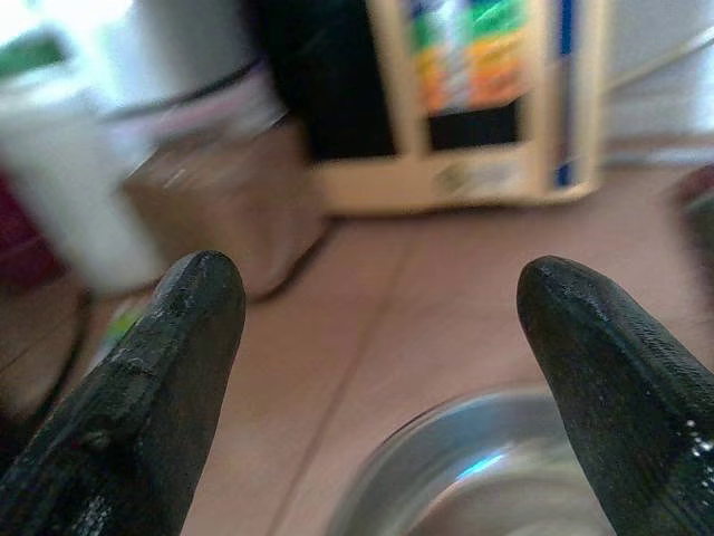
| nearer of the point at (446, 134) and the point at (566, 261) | the point at (566, 261) |
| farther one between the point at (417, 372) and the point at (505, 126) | the point at (505, 126) |
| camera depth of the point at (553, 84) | 278 millimetres |
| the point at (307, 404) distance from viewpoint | 249 millimetres |
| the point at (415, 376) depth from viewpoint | 249 millimetres |
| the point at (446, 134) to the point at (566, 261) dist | 239 millimetres |
